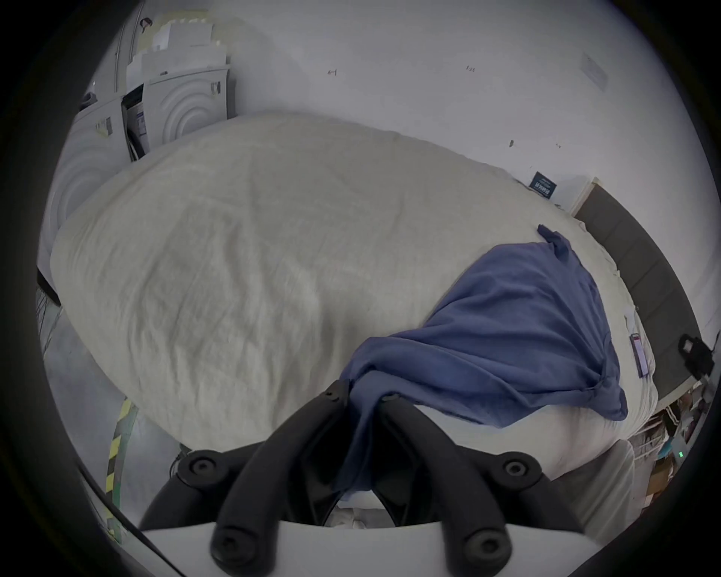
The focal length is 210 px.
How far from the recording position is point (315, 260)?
230 millimetres

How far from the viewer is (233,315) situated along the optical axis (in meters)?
0.17

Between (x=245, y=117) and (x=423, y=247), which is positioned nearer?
(x=423, y=247)

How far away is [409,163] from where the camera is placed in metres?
0.48

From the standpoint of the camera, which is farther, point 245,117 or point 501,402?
point 245,117

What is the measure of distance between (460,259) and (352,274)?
163 mm

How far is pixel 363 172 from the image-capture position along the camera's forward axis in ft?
1.28

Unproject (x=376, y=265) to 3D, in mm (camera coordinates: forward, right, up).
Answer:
(243, 18, 27)

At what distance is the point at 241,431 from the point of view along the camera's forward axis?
12.0 centimetres

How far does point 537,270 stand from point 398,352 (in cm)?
34.1

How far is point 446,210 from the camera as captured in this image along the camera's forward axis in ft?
1.18

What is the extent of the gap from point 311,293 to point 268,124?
2.665 feet

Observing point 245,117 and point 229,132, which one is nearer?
point 229,132

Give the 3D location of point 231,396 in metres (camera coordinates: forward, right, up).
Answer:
(0.133, -0.102, -0.084)

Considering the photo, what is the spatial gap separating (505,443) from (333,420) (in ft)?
0.65

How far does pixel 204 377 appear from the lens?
135mm

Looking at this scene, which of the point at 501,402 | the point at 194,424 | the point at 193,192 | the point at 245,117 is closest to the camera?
the point at 194,424

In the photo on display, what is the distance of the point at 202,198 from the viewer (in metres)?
0.27

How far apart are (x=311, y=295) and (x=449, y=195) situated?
379mm

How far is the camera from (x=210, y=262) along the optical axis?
0.661 feet

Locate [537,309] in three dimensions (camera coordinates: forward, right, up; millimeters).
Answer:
(226, 242, -28)

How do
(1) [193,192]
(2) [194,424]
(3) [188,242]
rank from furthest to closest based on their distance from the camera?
1. (1) [193,192]
2. (3) [188,242]
3. (2) [194,424]

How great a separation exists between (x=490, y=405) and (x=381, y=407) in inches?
5.76
